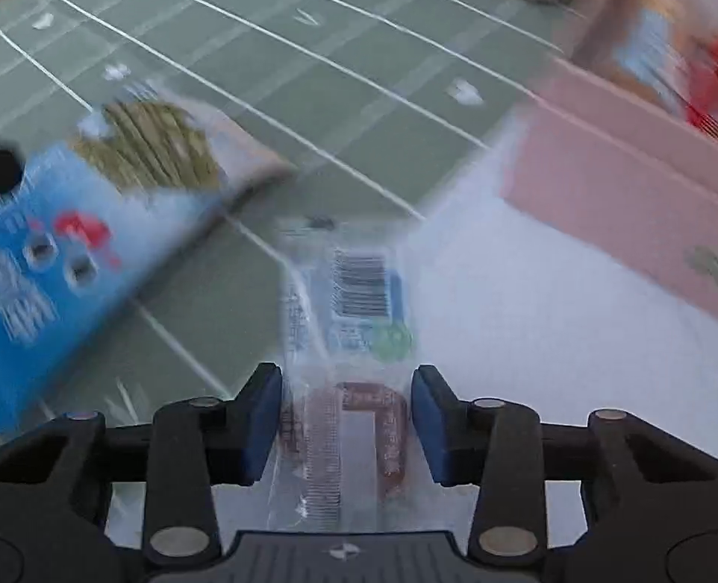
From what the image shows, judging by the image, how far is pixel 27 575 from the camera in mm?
46

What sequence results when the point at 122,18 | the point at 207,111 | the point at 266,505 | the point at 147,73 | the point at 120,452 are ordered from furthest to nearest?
the point at 122,18, the point at 147,73, the point at 207,111, the point at 266,505, the point at 120,452

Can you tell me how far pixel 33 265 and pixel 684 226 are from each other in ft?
0.759

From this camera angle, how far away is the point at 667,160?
0.517ft

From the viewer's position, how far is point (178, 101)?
22.2cm

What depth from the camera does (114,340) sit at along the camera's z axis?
18.4 centimetres

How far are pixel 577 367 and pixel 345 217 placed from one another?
0.102 metres

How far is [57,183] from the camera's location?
19.7 centimetres

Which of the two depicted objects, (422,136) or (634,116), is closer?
(634,116)

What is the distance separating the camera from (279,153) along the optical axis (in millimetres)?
228

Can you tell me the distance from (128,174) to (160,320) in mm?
59

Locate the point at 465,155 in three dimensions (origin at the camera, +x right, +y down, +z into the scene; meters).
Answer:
(0.045, -0.057, 0.230)

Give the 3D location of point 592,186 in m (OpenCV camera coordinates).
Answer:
(0.083, -0.036, 0.184)

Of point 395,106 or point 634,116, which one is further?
point 395,106

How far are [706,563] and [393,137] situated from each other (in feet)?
0.692

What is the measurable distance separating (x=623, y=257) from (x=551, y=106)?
6.8 cm

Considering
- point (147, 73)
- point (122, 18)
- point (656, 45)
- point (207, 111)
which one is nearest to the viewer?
point (656, 45)

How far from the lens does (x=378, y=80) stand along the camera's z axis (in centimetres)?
25.4

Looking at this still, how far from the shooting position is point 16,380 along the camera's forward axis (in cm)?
16.0

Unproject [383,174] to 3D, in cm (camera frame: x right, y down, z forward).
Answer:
(1.0, -4.7, 22.3)

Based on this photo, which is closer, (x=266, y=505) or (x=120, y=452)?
(x=120, y=452)

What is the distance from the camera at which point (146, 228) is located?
0.188m

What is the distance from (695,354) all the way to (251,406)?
0.167 m
